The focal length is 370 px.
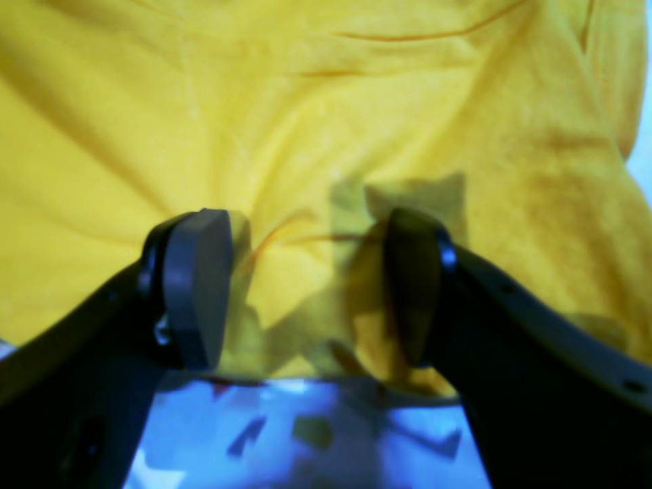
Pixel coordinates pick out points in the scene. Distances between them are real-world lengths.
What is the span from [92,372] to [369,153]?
0.092m

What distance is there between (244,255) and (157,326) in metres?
0.037

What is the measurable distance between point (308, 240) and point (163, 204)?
0.047 m

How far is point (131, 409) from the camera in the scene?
0.076m

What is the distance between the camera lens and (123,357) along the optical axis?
2.86 inches

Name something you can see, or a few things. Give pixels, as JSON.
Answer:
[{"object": "T-shirt", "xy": [38, 122]}]

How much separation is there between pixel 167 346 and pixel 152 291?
1.4 cm

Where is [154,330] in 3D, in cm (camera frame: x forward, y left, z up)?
(8.2, 3.9, -1.9)

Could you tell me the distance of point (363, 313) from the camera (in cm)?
11.1

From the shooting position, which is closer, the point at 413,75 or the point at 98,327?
the point at 98,327

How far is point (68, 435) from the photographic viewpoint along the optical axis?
0.192ft

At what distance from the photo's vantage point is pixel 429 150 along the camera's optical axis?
12.0cm

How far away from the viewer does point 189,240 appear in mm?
81

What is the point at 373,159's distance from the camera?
0.385 ft

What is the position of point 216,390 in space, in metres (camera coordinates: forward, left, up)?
(0.122, 0.037, -0.049)

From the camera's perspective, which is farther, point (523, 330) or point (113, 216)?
point (113, 216)

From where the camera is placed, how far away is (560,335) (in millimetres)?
64
